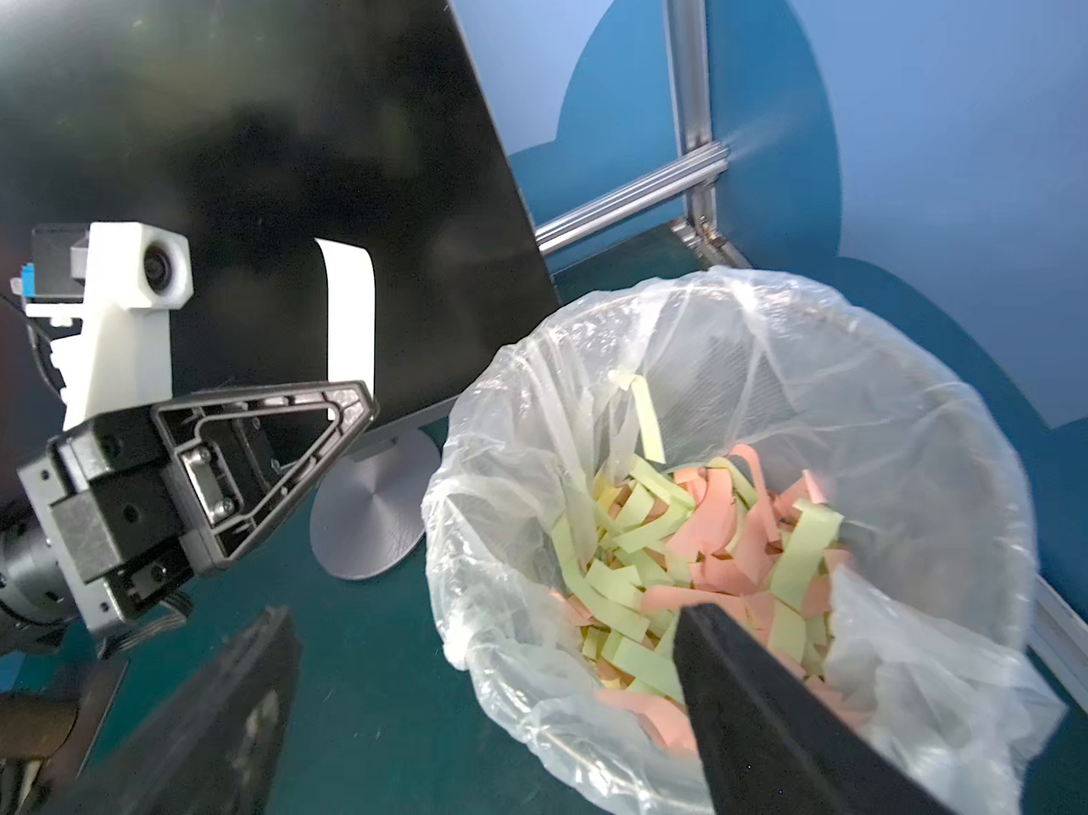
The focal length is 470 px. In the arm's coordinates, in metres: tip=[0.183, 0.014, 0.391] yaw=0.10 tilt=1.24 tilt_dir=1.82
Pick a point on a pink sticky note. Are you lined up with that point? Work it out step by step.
Pink sticky note: pixel (666, 598)
Where the gripper would land if lowered straight down: (606, 737)
Error right in the picture: about 0.028 m
Error up in the picture: about 0.095 m
Picture right, in the arm's axes = (cos(yaw), sin(yaw)) = (cos(0.10), sin(0.10)) = (0.995, 0.100)
Picture up, in the arm's axes = (-sin(yaw), cos(yaw)) = (-0.100, 0.995)
Move = error right * picture right + error up * picture up = 0.028 * (0.995, 0.100) + 0.095 * (-0.100, 0.995) = (0.018, 0.097) m
Goal = tip + move = (0.183, 0.014) + (0.018, 0.097) = (0.201, 0.111) m
Distance to move = sqrt(0.018^2 + 0.097^2) = 0.099 m
Lined up (within 0.02 m)? 0.099 >= 0.02, so no
